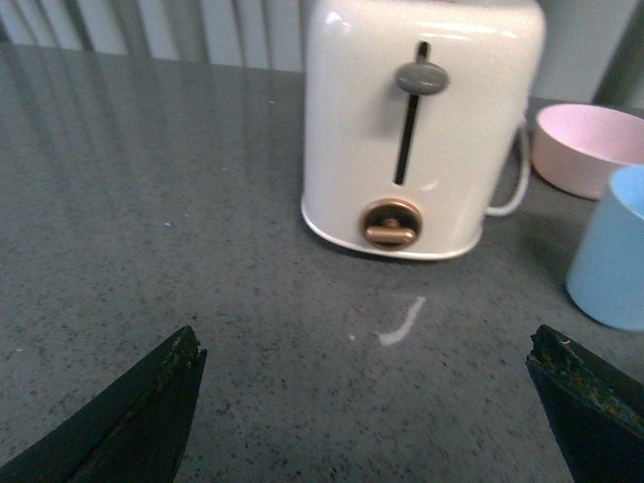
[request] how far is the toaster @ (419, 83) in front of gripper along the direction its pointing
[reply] 0.110 m
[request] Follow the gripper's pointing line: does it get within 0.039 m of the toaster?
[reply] no
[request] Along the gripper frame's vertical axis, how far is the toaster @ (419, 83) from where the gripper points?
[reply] up by 0.044 m
